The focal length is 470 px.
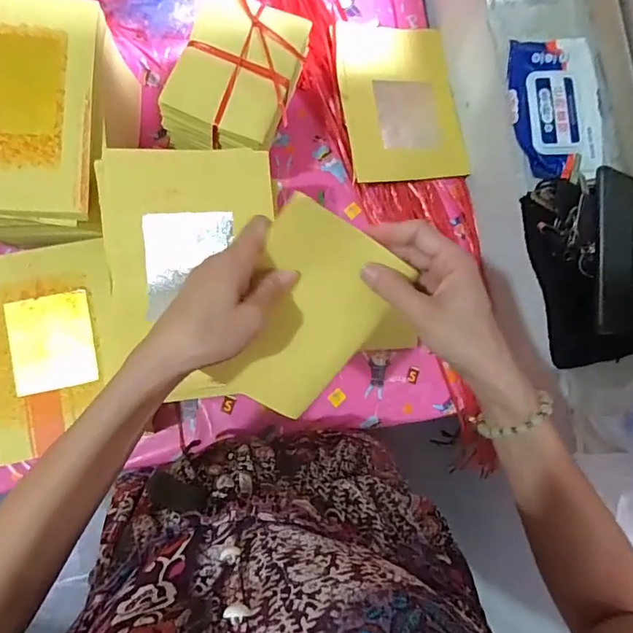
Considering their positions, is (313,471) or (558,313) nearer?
(313,471)

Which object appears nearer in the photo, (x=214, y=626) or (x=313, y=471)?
(x=214, y=626)

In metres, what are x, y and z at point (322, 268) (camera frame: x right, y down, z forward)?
(0.005, -0.036, 0.359)

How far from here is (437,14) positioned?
28.10 inches

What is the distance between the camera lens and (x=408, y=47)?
0.684 meters

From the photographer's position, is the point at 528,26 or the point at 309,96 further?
the point at 309,96

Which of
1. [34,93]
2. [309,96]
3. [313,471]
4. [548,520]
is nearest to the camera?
[548,520]

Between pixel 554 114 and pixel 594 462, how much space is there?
1.279ft

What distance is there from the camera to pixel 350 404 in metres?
0.630

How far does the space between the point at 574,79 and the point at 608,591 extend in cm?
52.5

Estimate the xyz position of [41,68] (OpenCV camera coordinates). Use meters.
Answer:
(-0.277, -0.250, 0.477)

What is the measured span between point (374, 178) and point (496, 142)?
0.158 meters

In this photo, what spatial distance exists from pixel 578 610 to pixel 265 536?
24.1 centimetres

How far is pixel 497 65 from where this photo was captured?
1.861ft

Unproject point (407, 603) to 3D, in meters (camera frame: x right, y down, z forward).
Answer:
(0.042, 0.133, 0.220)

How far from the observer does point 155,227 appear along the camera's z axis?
0.463 meters

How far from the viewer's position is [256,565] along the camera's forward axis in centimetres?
27.8

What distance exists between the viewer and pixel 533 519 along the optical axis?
35.7 centimetres

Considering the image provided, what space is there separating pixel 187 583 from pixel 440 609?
143 millimetres

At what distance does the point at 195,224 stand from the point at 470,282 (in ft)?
0.906

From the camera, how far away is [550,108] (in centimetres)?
53.9

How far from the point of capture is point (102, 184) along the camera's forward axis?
463 mm

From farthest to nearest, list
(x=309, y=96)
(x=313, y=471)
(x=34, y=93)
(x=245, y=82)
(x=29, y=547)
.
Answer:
(x=309, y=96) → (x=245, y=82) → (x=34, y=93) → (x=313, y=471) → (x=29, y=547)
